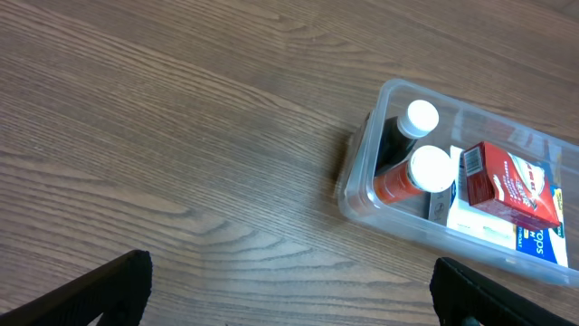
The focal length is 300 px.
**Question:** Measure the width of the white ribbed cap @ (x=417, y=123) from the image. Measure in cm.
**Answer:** 3.4

